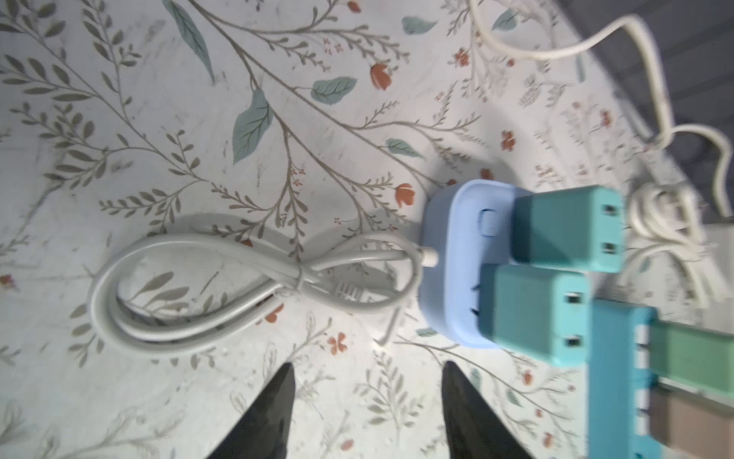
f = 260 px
(1) Give the lateral move that would center the gripper on the teal plug at <567, 223>. Give it in inches. Answer in a sentence.
Solution: To be in line with the teal plug at <567, 223>, the fingertips should slide 4.3 inches right.
(2) The teal plug at <567, 223> is how far from the camera in inches? Answer in a sentence.
Solution: The distance between the camera and the teal plug at <567, 223> comes out to 5.4 inches.
(3) What vertical offset, in the gripper frame, lies between the teal plug at <567, 223> and the gripper's approach axis in inches? Answer in a sentence.
Solution: To line the gripper up with the teal plug at <567, 223> in its own frame, it must move 1.1 inches up.
